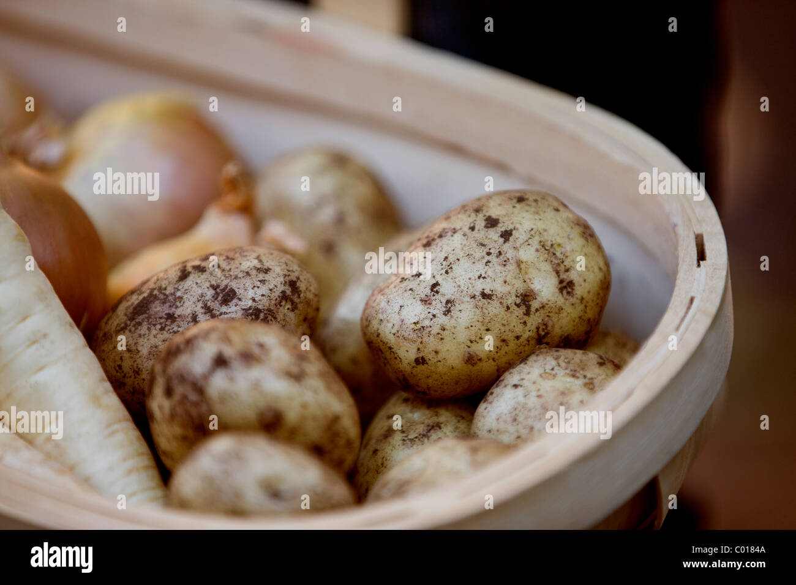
Along whichever side is longest, how long is the potato seen at (488, 295), in metres? A rough figure will do. Tell me briefly. Answer: 0.09m, roughly.
How much is the width of the potato seen at (488, 295), in metres? A rough figure will do. Tell me briefly. Answer: Close to 0.06m.
Compared to 0.18m, is the onion with papery skin seen at (138, 153) wider? (Y/N) Answer: N
